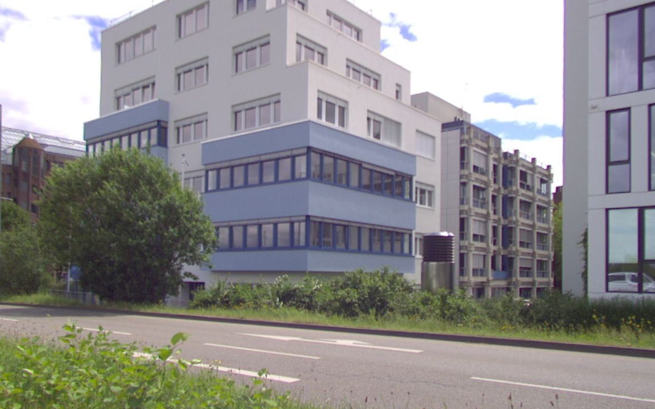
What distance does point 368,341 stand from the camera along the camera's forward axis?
1169 centimetres

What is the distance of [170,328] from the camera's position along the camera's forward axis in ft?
48.4

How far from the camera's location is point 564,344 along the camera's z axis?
10.4 meters

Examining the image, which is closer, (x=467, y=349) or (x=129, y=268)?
(x=467, y=349)

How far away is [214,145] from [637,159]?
23565 millimetres

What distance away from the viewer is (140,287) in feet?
69.1

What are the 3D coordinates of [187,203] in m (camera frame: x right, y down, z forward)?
(-5.42, -0.01, 22.13)

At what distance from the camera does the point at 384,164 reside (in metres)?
37.1

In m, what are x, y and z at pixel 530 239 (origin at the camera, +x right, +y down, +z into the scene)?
(25.67, 4.44, 73.81)

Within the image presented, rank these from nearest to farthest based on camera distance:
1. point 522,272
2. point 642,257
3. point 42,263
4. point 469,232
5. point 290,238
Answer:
point 642,257 → point 42,263 → point 290,238 → point 469,232 → point 522,272

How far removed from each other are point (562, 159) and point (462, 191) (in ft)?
104

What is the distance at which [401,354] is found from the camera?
989 cm

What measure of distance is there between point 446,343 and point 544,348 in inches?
69.2

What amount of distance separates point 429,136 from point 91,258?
28910mm

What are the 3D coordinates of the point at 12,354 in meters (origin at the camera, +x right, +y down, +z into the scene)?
(-4.00, 1.83, 6.99)

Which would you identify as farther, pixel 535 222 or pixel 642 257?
pixel 535 222

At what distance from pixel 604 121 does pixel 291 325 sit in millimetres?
14502

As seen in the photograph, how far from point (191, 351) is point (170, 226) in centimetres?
1152

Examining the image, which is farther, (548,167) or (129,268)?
(548,167)

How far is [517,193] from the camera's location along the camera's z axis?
69.6 metres

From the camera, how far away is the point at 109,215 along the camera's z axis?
20.7 m

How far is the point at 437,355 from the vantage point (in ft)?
32.1

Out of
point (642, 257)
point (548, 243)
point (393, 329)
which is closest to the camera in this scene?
point (393, 329)
